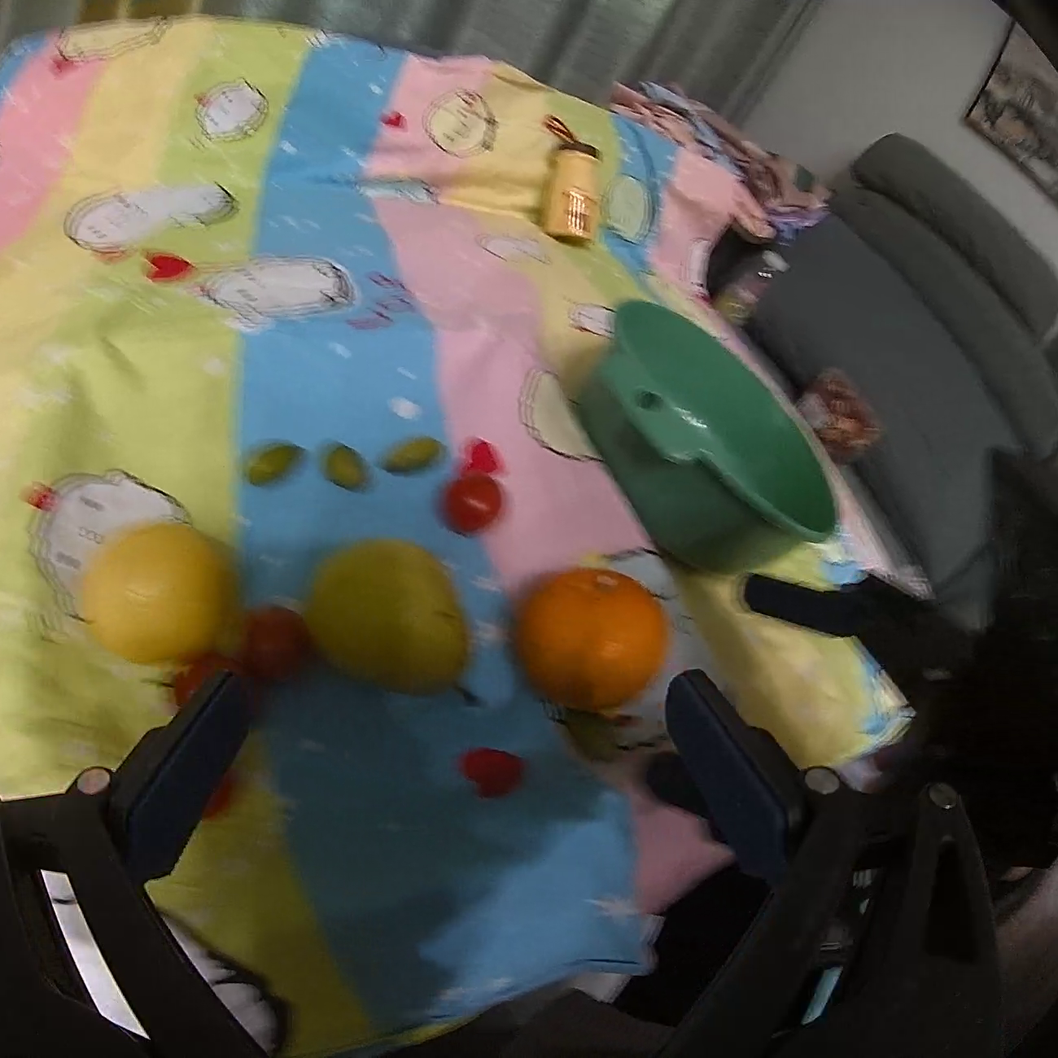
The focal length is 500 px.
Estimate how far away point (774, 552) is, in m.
0.23
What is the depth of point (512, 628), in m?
0.23
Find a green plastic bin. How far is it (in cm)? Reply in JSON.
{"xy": [717, 472], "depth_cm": 21.4}
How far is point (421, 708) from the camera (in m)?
0.19
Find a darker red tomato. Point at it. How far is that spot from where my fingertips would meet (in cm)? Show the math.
Where the fingertips would meet: pixel (463, 663), depth ≈ 13.1 cm
Darker red tomato: pixel (473, 497), depth ≈ 23.7 cm
Ahead = object depth − fingertip depth = 23.7 − 13.1 = 10.6 cm
Right of the fingertips ≈ 0.4 cm
Down from the fingertips ≈ -5.1 cm
Distance = √(ahead² + right² + down²) = √(10.6² + 0.4² + (-5.1)²) = 11.8 cm
